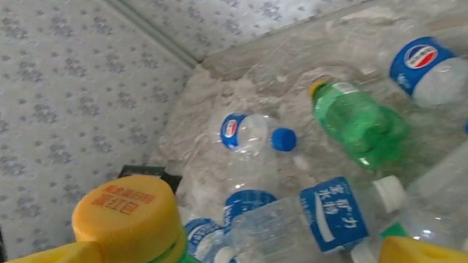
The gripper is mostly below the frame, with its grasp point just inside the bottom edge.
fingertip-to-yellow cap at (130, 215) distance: 3.2 cm
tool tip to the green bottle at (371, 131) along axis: 21.9 cm
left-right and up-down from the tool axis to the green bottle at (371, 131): Right 12.3 cm, then down 7.3 cm
